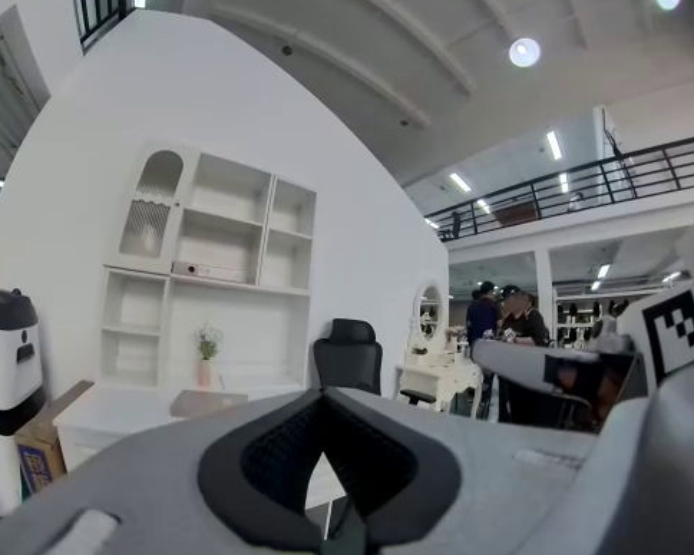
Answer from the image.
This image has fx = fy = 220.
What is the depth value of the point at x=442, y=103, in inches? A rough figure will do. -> 166 in
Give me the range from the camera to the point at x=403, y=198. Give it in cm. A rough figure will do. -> 227 cm
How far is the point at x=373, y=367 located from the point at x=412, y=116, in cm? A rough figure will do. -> 563 cm
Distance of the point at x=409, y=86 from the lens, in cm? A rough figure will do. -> 409 cm
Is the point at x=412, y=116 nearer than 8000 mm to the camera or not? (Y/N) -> Y
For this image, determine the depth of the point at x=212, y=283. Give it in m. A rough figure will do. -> 0.89 m
